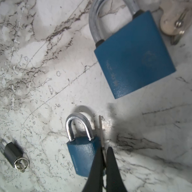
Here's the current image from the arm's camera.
Distance of the spot at pixel (96,127) from the lens (inches)? about 4.4 in
Estimate the distance between the camera and the key at (101,131). Answer in inches. about 4.2 in
Estimate the camera's range to the spot at pixel (7,29). Answer in inches. about 5.7 in
Give me the depth of the spot at pixel (109,68). Answer in inches. about 3.1 in
How much distance lies between the spot at pixel (7,29) and the key at (101,131), point to point (inches)? about 6.6 in
What's the spatial distance between the spot at pixel (96,127) and the spot at pixel (181,84) (inches)? about 3.2 in
need distance the spot at pixel (7,106) to the spot at pixel (32,21)
Answer in inches. about 5.2 in
